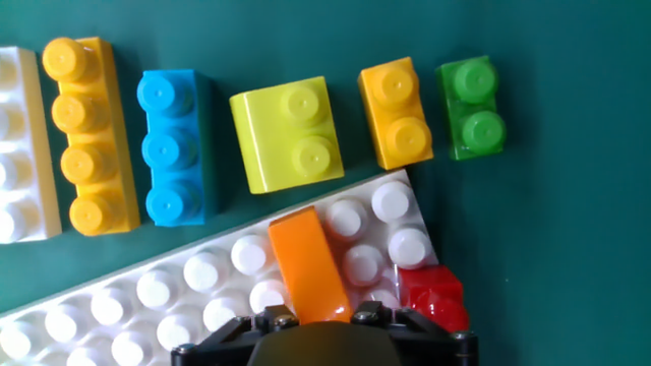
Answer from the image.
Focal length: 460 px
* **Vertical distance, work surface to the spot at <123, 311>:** 0.036 metres
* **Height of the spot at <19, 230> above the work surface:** 0.035 metres
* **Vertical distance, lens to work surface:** 0.326 metres
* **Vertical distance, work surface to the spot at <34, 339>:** 0.033 metres
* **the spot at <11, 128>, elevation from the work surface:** 0.027 metres
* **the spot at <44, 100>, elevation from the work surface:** 0.000 metres
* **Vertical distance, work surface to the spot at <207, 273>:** 0.039 metres
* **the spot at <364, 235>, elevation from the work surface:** 0.032 metres
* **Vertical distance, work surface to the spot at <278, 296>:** 0.040 metres
